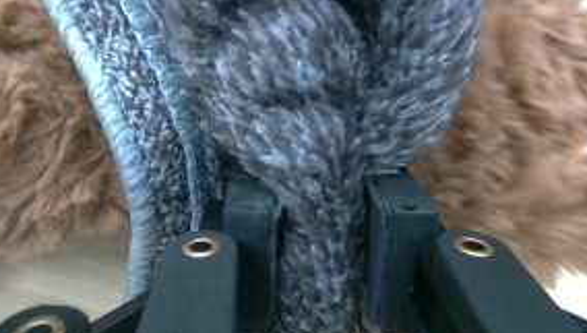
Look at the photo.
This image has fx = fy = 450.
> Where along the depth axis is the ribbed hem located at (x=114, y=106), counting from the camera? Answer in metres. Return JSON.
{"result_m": 0.086}
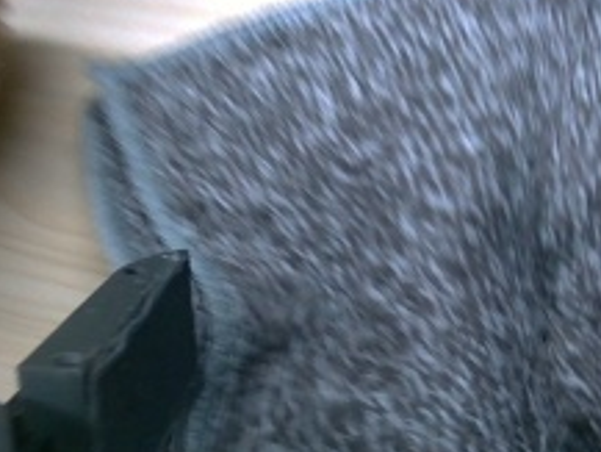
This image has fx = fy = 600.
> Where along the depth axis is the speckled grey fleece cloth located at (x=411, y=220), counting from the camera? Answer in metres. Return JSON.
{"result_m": 0.108}
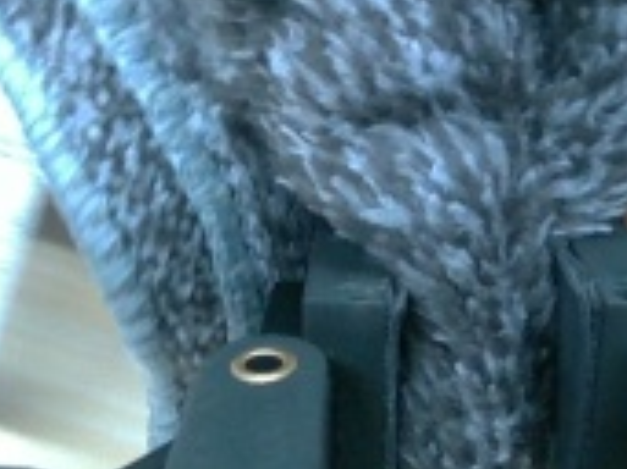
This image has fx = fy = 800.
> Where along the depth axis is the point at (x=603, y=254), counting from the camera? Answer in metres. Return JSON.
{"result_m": 0.080}
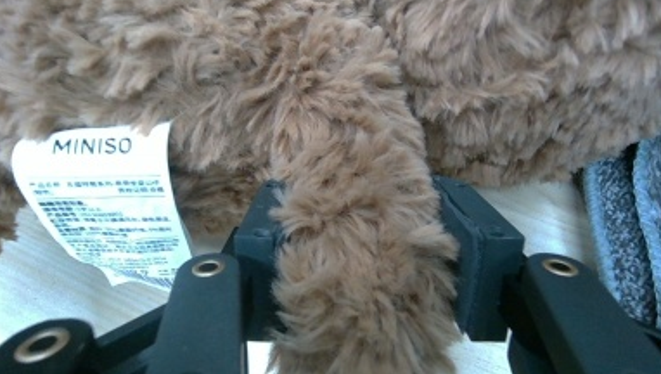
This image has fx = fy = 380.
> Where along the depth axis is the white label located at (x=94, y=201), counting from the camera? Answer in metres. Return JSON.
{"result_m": 0.094}
